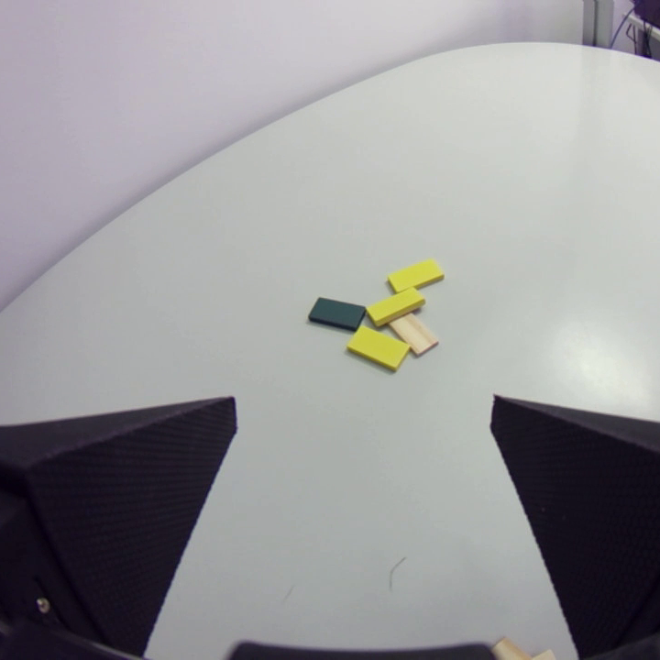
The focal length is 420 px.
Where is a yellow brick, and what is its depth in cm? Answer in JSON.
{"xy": [372, 345], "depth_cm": 29.9}
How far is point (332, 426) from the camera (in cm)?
26.8
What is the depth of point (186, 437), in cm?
7.8
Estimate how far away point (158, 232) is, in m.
0.461
